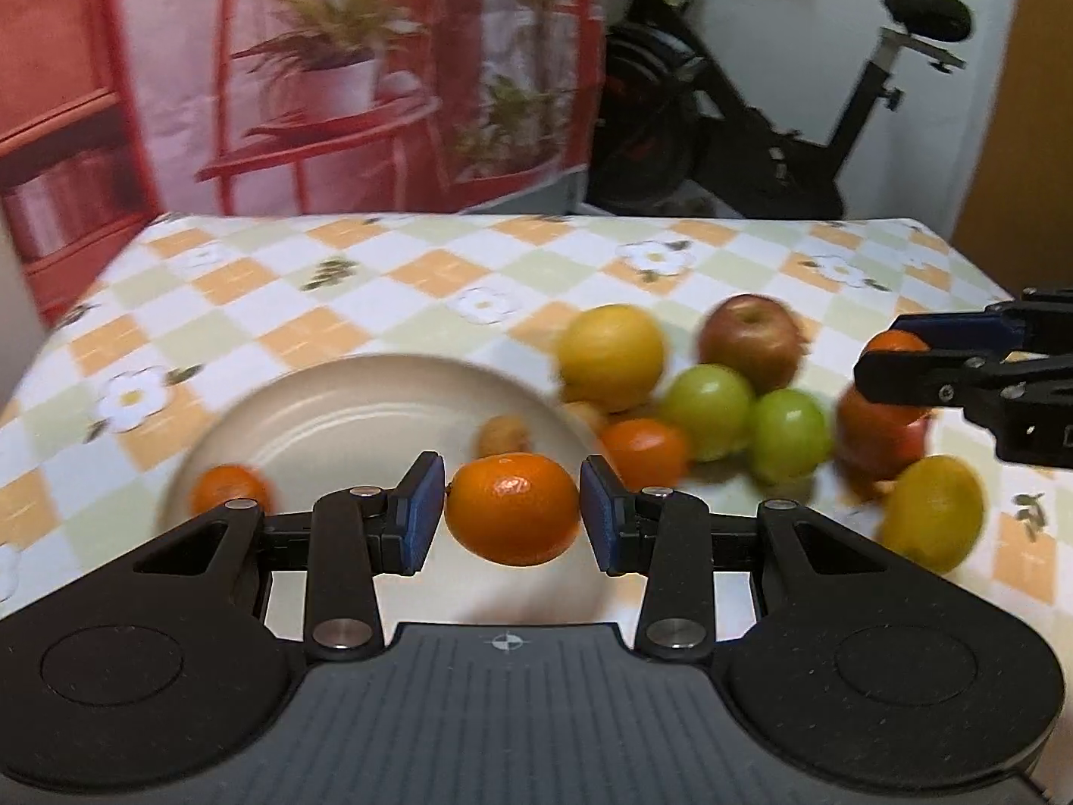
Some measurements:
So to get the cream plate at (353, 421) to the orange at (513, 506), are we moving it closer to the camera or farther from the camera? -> closer
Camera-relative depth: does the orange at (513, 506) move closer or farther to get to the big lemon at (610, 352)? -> farther
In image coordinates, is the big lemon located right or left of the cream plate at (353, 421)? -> right
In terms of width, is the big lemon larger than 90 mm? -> no
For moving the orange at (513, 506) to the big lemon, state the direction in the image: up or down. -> up
